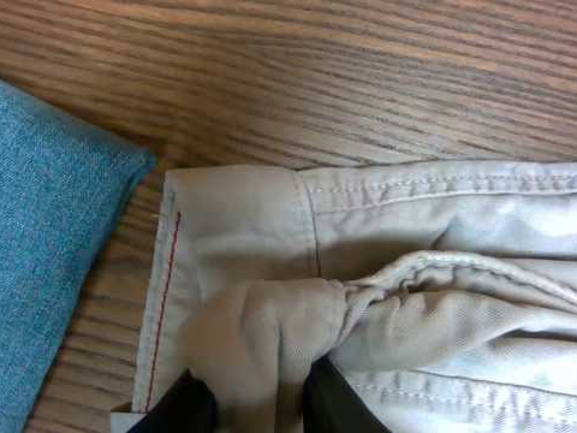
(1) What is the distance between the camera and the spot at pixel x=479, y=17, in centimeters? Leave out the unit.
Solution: 13.4
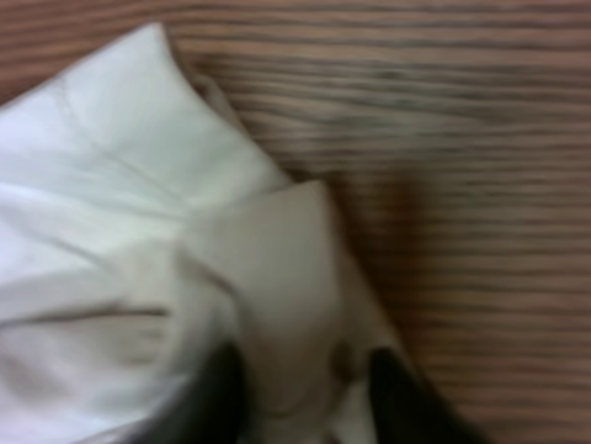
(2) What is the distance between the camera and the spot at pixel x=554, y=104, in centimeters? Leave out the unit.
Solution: 9.8
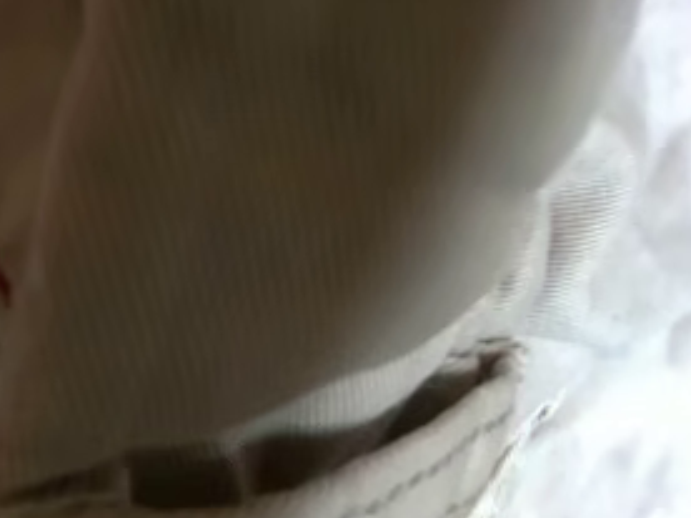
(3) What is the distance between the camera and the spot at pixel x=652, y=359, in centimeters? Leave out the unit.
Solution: 24.9
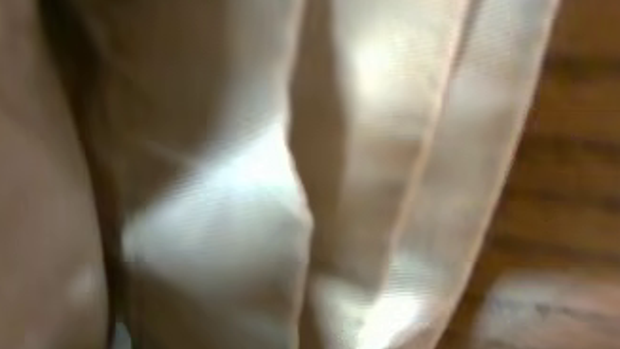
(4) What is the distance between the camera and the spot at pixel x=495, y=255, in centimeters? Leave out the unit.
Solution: 8.0
